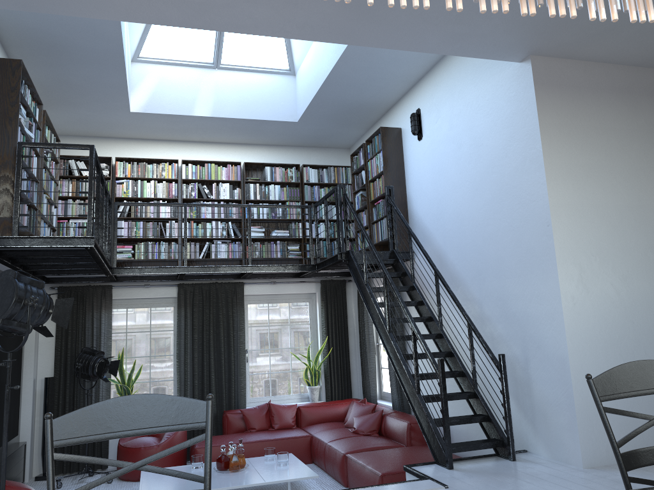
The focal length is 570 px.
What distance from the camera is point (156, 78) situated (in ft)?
24.6

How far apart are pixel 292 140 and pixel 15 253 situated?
14.6ft

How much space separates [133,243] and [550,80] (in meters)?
5.82

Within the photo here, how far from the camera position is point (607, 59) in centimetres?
497

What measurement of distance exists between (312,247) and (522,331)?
3500 millimetres

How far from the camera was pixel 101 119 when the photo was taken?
7523 mm

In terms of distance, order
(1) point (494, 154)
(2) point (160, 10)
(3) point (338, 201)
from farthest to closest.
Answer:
(3) point (338, 201), (1) point (494, 154), (2) point (160, 10)

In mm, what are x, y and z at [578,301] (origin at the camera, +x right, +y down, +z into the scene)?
(1978, 624, 4455)

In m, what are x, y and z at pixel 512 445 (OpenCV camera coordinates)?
(1.49, 1.79, 4.53)

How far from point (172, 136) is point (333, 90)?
269cm

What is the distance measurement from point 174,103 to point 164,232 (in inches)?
70.2

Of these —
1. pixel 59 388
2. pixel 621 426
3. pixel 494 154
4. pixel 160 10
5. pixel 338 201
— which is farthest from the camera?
pixel 59 388

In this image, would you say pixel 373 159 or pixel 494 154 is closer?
pixel 494 154

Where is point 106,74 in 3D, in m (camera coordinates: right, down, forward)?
(-2.45, -1.64, 6.27)

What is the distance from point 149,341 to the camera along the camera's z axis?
794 cm

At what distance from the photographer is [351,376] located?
8.53 meters

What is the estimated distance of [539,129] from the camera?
468cm

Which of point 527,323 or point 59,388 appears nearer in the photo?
point 527,323

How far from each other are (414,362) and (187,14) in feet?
10.9

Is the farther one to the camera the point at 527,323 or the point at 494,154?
the point at 494,154

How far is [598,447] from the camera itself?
4.25 m

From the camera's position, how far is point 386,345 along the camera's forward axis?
18.2 ft

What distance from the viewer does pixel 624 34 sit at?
14.9 feet
